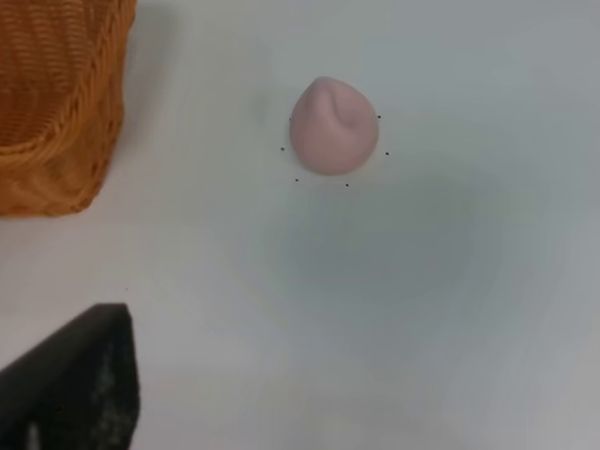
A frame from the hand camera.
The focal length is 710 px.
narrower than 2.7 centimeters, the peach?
No.

